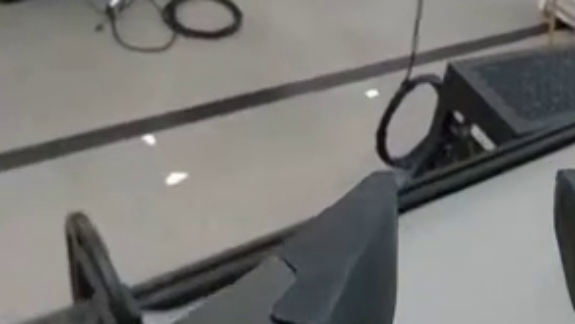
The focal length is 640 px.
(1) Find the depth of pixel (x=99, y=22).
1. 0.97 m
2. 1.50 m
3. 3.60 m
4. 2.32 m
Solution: 4
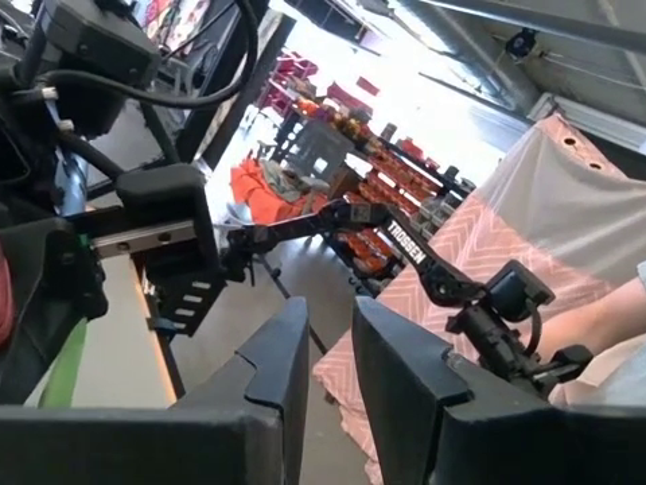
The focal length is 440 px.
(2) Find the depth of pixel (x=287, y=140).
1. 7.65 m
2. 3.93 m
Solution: 2
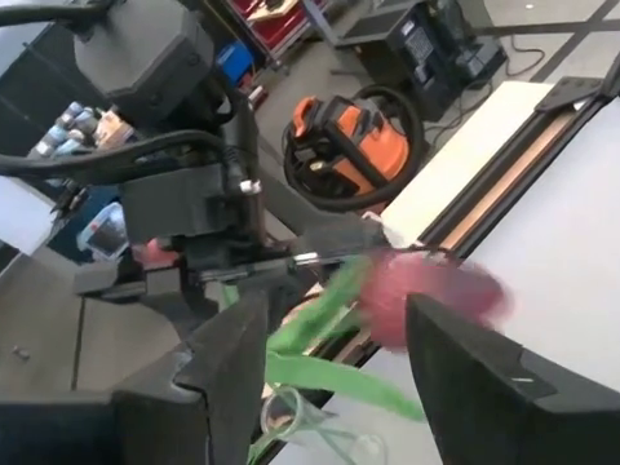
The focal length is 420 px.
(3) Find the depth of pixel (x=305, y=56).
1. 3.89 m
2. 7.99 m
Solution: 1
